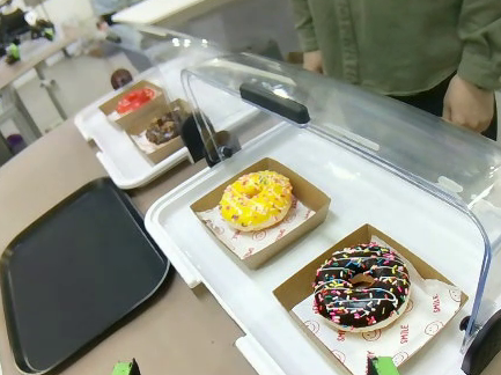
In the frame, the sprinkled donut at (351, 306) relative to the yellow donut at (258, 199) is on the right.
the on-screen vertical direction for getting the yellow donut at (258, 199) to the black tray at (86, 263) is down
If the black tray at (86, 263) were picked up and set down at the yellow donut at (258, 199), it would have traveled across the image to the right.
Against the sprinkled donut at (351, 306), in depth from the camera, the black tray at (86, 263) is farther.
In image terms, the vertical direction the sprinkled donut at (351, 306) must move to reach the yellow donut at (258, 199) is up.
